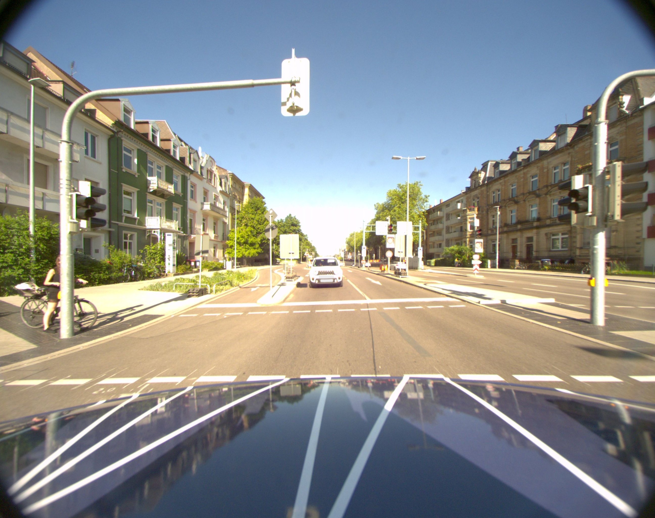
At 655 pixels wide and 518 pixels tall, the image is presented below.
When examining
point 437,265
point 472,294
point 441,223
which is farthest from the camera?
point 441,223

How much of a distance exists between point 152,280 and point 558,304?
21495 mm

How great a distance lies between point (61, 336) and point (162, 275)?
15.5 m

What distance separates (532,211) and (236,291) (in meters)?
38.3

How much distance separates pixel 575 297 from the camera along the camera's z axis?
965cm

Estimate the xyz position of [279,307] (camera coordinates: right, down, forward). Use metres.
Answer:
(-1.75, 1.63, 8.19)

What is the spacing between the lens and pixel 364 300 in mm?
9031

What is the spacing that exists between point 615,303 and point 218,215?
1520 inches

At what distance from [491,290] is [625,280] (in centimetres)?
1379

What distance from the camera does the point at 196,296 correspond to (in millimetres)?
9303

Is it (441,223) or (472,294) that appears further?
(441,223)

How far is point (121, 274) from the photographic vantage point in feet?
44.9

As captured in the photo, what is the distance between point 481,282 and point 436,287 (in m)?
7.15

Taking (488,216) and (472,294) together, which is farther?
(488,216)

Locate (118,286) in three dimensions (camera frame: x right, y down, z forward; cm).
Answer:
(-1167, 140, 1274)

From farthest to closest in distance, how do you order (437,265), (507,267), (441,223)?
(441,223) → (437,265) → (507,267)

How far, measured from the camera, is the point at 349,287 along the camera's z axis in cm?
1311

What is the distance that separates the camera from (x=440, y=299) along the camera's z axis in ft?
29.1

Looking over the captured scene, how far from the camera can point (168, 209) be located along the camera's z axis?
80.8ft

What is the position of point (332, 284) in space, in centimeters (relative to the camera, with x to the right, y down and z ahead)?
(20, 127, 1287)

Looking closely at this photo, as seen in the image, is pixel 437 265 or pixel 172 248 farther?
pixel 437 265

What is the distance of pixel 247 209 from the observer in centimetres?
3973

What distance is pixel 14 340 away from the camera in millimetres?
5048
